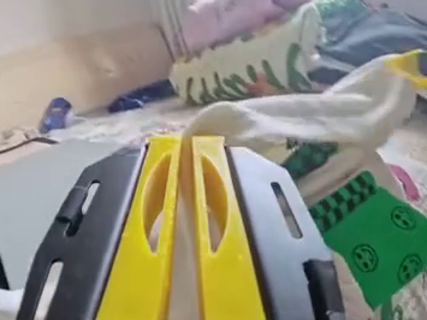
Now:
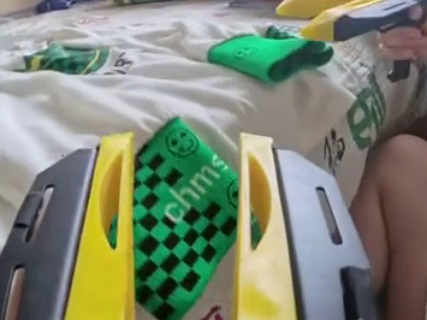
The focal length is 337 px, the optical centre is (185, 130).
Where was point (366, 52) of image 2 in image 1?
out of view
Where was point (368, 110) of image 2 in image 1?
out of view
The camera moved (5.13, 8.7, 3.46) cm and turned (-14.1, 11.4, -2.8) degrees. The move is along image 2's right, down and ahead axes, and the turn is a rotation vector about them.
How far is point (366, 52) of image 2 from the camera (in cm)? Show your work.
In image 1: out of view, so can't triangulate
Depth ≈ 57.9 cm
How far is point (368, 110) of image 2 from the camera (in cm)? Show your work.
In image 1: out of view, so can't triangulate
Depth ≈ 51.5 cm
